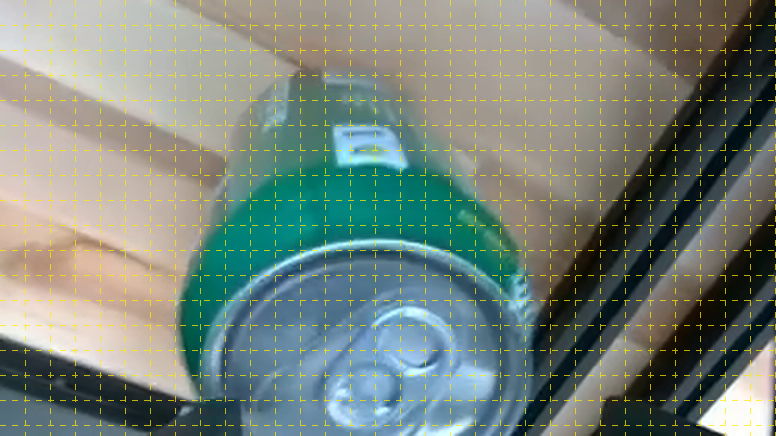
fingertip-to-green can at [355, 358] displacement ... Left 0.5 inches, up 0.3 inches, forward 0.2 inches
